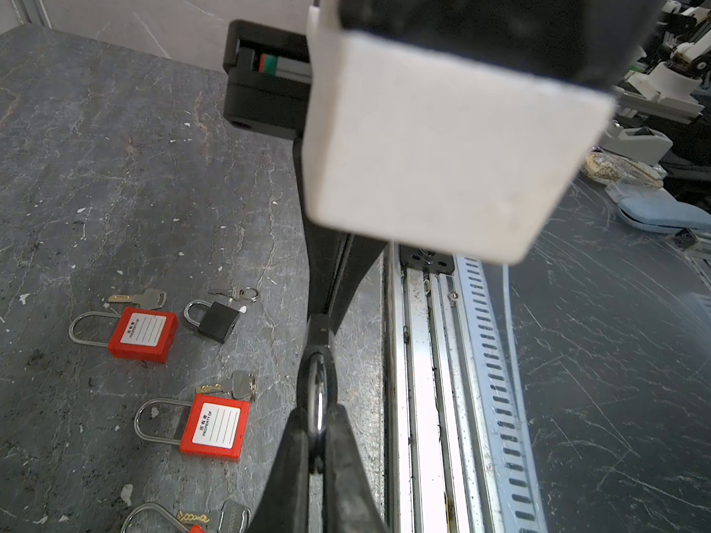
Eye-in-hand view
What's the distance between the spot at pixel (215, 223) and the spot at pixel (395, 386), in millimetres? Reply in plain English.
Straight-line distance, the spot at pixel (215, 223) to the spot at pixel (395, 386): 269 mm.
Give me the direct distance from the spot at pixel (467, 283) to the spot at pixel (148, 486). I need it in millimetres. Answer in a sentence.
Measured point to point, the spot at pixel (467, 283) and the spot at pixel (148, 486) are 380 mm apart.
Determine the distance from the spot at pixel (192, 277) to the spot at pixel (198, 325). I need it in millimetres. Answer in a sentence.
The real-world distance between the spot at pixel (192, 277) and the spot at pixel (198, 325) is approximately 59 mm.
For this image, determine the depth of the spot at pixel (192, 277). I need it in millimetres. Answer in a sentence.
The depth at the spot at pixel (192, 277) is 334 mm.
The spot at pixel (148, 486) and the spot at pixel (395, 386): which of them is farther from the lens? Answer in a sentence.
Between the spot at pixel (148, 486) and the spot at pixel (395, 386), the object deeper in the scene is the spot at pixel (395, 386).
